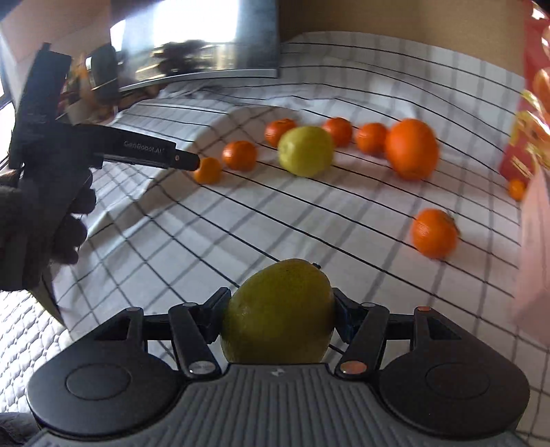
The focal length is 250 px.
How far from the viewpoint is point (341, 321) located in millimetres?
105

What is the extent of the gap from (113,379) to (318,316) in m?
0.08

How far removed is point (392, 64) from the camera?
13.65 inches

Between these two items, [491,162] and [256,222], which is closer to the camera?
[256,222]

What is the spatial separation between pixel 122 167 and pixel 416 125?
17.96 inches

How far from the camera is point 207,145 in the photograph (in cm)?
34.3

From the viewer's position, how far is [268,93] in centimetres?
47.8

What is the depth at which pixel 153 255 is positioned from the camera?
23.8 cm

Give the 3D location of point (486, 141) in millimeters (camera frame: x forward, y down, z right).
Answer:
(281, -138, 325)

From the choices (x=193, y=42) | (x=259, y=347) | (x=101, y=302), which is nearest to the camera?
(x=259, y=347)

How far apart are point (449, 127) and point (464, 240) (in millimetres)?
203

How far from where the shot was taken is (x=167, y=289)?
207 mm

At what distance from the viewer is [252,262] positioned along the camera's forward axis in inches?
8.71

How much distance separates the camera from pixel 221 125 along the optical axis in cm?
36.1

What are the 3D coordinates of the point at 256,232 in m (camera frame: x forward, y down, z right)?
(0.247, 0.002, -0.020)

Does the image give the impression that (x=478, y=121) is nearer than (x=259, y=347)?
No

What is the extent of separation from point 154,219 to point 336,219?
0.20 meters

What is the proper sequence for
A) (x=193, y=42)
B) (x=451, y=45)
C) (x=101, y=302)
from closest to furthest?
1. (x=101, y=302)
2. (x=451, y=45)
3. (x=193, y=42)

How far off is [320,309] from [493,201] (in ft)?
1.00

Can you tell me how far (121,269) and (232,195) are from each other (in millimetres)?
151

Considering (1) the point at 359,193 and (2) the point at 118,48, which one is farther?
(2) the point at 118,48

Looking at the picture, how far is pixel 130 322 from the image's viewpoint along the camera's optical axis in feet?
0.24

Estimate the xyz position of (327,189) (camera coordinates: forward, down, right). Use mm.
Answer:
(283, -47, 56)
